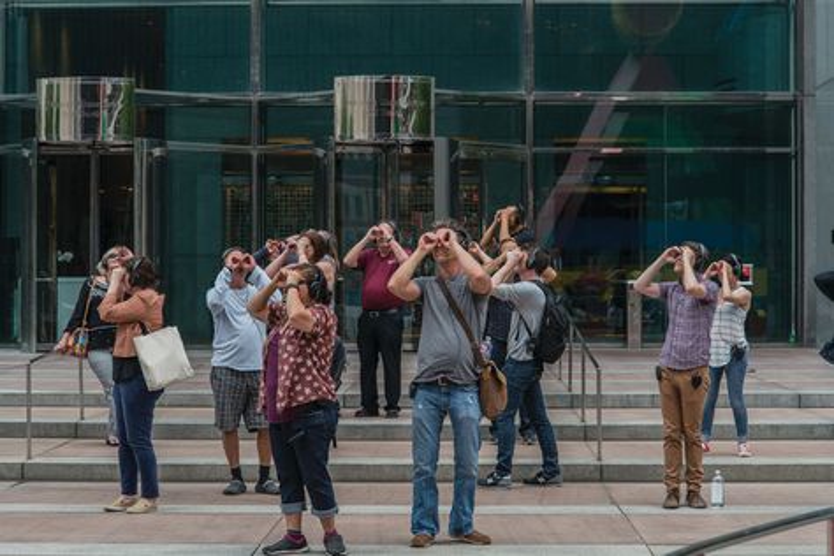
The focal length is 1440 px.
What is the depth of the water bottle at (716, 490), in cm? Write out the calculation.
Endpoints: (717, 469), (718, 507)
Real span ≈ 28.8 cm
Span in the image = sqrt((718 - 717)^2 + (507 - 469)^2) = 38 px
Depth = focal length * real span / span in the image = 1440 * 28.8 / 38 = 1091.4 cm
